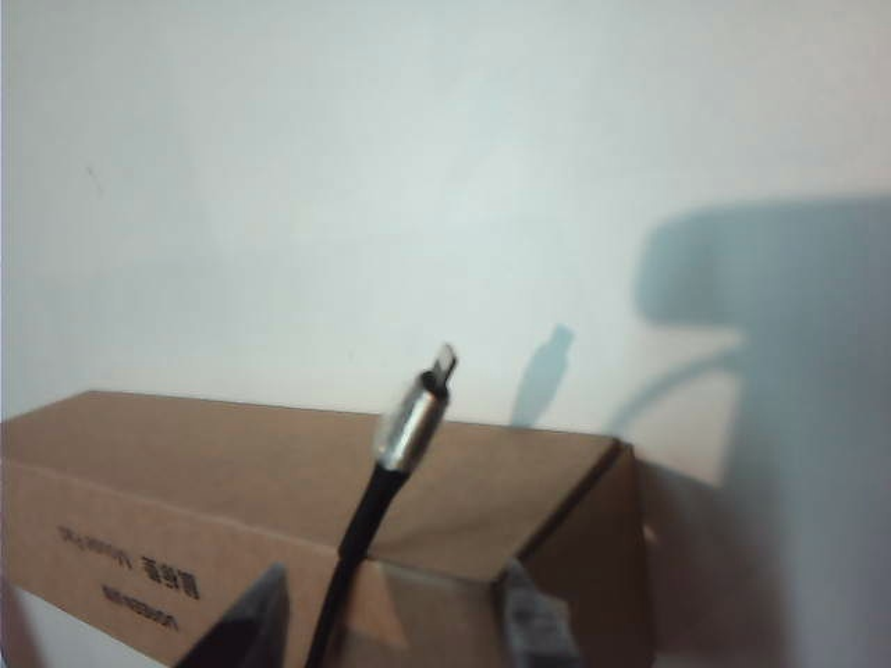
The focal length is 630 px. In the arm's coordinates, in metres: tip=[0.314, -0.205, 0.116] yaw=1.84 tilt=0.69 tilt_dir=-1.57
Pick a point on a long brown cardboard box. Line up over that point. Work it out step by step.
Long brown cardboard box: at (149, 507)
Spot straight below the gripper: (639, 401)
Error right in the image ≈ -0.111 m
Error up in the image ≈ -0.043 m
Image right, in the arm's axes = (cos(yaw), sin(yaw)) = (cos(1.84), sin(1.84)) = (-0.266, 0.964)
Image up, in the arm's axes = (-sin(yaw), cos(yaw)) = (-0.964, -0.266)
Move = error right × image right + error up × image up = -0.111 × (-0.266, 0.964) + (-0.043) × (-0.964, -0.266) = (0.071, -0.096) m
Goal = tip + move = (0.314, -0.205) + (0.071, -0.096) = (0.385, -0.301) m
Distance to move = √(0.071² + (-0.096)²) = 0.119 m
Lined up to begin with (within 0.02 m)? 0.119 ≥ 0.02, so no
